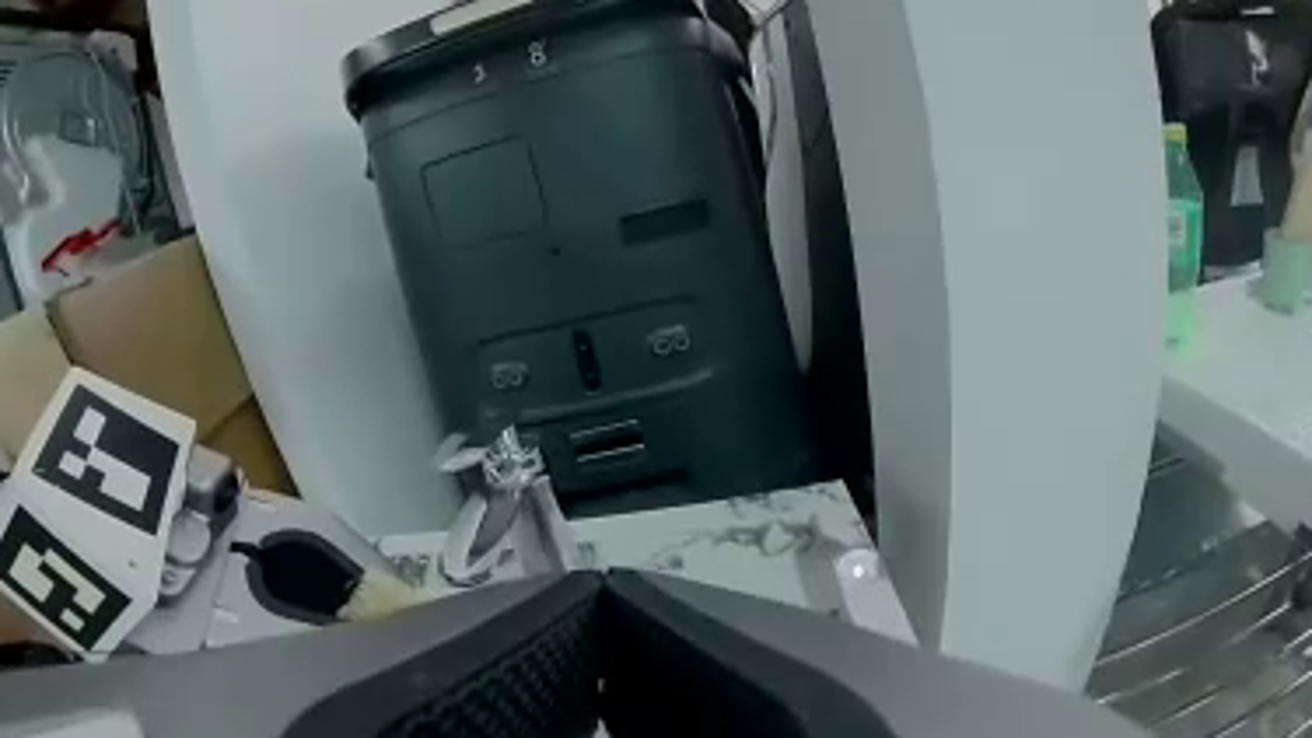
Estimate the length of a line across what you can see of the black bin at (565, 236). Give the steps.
Physical size ≈ 53.0 cm
Opposite edges: (408, 304), (764, 202)
Size in the image = sqrt((764 - 408)^2 + (304 - 202)^2) = 370 px
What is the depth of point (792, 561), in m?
0.373
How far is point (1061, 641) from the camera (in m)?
0.422
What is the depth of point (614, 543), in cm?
40.6
